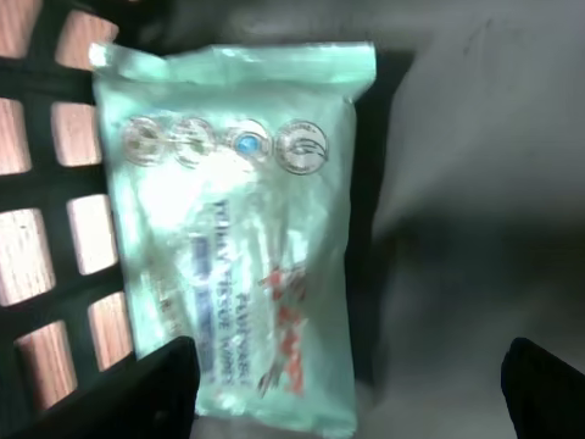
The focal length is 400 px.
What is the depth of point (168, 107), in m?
0.103
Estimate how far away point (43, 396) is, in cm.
11.2
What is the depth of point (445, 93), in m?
0.119
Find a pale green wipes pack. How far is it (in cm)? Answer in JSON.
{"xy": [241, 220], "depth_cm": 10.6}
